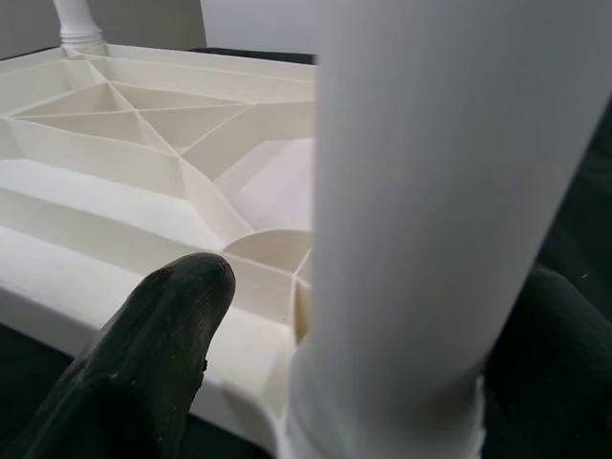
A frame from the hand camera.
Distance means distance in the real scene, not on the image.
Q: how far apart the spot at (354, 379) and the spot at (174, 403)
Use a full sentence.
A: The distance of the spot at (354, 379) from the spot at (174, 403) is about 3.1 cm.
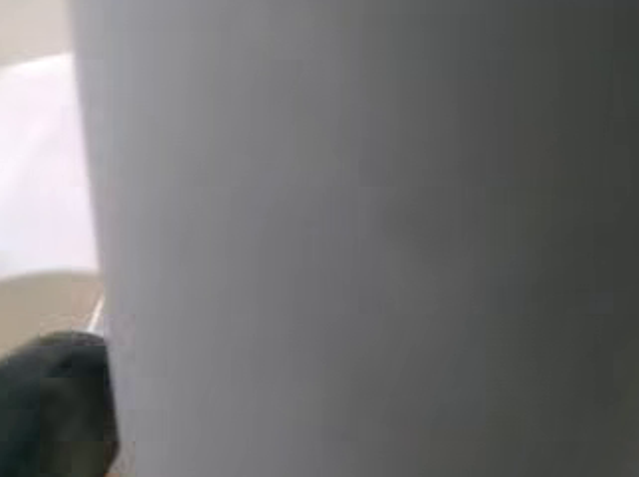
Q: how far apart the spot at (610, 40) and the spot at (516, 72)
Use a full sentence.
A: The distance of the spot at (610, 40) from the spot at (516, 72) is about 0.4 cm.
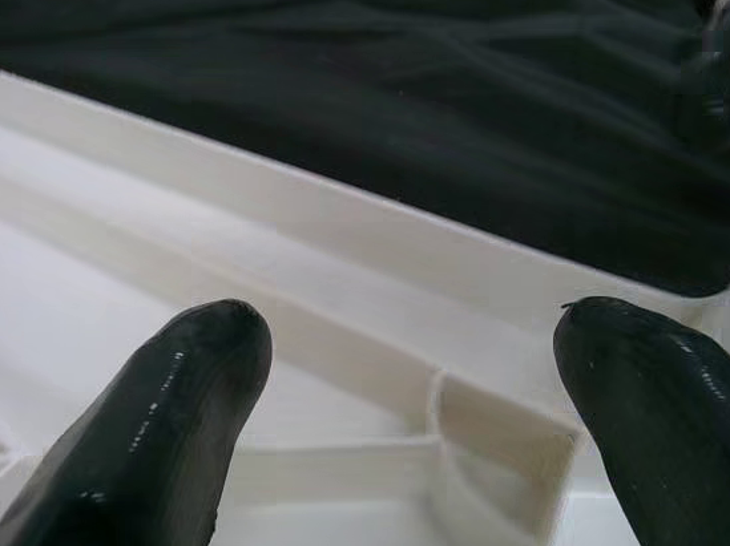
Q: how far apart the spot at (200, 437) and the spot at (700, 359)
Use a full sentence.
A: The distance of the spot at (200, 437) from the spot at (700, 359) is about 6.5 cm.
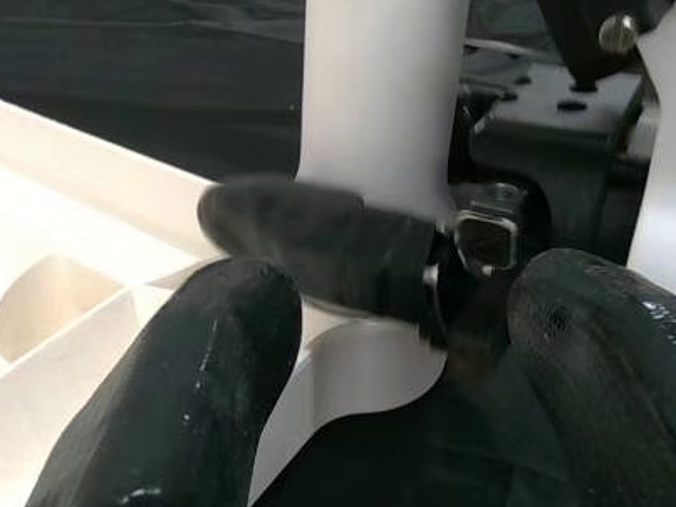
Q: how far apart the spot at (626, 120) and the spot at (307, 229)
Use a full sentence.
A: The distance of the spot at (626, 120) from the spot at (307, 229) is about 6.5 cm.
